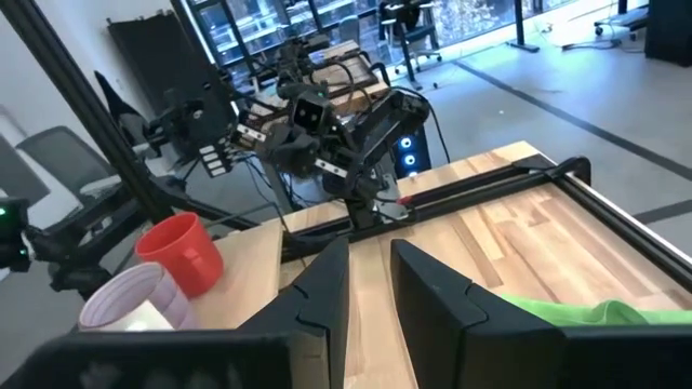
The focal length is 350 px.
the purple cup lateral displacement from the gripper axis:
Left: 0.24 meters
gap fingertips the green cloth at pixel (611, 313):
0.42 meters
the red mug at pixel (176, 244) side relative to gripper (left/right):
Left
approach-axis distance from the jaw tips to the purple cup:
0.22 meters
the red mug at pixel (176, 244) forward separation from the fingertips along the gripper's axis:
0.28 meters
the purple cup vertical offset from gripper line, tool frame:
Down: 0.18 meters
